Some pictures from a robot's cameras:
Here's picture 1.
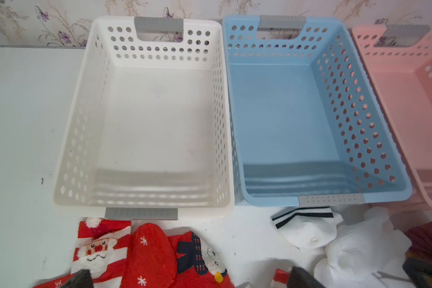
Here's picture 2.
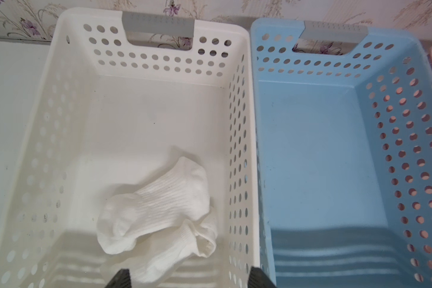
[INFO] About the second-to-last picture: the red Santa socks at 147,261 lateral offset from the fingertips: left by 5.6 cm
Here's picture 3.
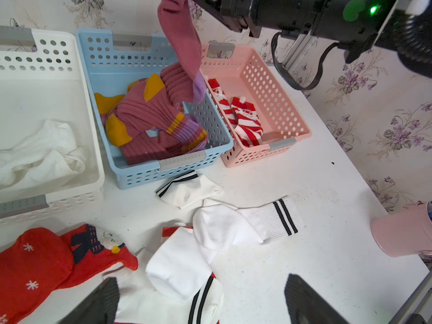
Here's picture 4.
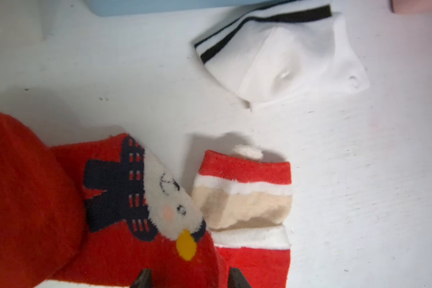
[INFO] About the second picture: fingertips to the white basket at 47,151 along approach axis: 12.4 cm
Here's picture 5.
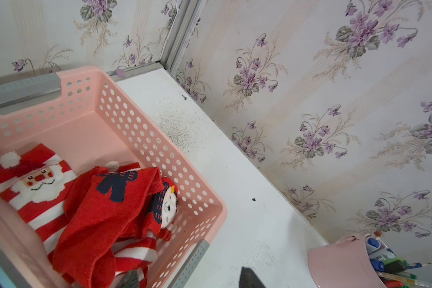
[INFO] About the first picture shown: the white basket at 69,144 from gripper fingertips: 23.1 cm
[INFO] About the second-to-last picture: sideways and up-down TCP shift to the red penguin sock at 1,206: left by 8.4 cm, up by 3.3 cm
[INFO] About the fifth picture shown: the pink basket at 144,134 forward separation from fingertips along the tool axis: 25.0 cm
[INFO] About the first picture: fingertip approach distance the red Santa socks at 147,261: 11.5 cm
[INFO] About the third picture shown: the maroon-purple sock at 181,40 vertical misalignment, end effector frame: up by 12.1 cm
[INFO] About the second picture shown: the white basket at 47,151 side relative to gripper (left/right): left
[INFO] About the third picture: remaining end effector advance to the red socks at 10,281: 9.0 cm
